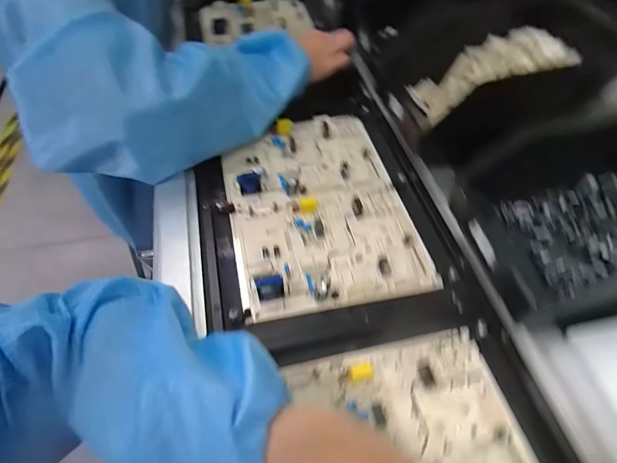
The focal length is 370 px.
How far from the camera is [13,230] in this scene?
1.400m

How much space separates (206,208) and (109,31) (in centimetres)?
18.9

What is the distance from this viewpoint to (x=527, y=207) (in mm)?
397

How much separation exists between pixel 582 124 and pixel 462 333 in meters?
0.210

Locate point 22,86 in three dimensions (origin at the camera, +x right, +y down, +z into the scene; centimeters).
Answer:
(-30.0, -15.1, 39.2)

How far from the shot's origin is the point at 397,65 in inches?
19.80

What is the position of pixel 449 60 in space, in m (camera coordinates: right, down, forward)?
(0.187, -0.224, 0.509)

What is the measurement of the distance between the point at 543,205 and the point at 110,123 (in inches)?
17.97

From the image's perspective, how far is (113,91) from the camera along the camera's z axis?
0.373 m

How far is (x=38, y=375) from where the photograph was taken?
0.826ft

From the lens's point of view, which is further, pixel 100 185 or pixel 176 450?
pixel 100 185

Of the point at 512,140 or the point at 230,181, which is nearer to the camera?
the point at 512,140

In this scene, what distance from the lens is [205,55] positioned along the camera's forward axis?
0.418 meters

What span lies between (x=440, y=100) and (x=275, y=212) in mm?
280

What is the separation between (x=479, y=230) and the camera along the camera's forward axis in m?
0.332

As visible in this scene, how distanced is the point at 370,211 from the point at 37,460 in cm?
38.7

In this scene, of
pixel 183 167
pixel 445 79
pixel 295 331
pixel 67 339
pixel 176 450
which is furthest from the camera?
pixel 445 79

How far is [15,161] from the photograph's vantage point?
1.404 m

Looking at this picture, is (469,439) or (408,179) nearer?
(469,439)

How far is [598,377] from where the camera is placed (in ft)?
0.973

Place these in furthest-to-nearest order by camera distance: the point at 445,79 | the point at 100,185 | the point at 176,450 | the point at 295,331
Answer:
the point at 100,185 → the point at 445,79 → the point at 295,331 → the point at 176,450

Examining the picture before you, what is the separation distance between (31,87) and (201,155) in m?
0.181

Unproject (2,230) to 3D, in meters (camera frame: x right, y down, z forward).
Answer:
(-1.175, -0.002, 1.395)
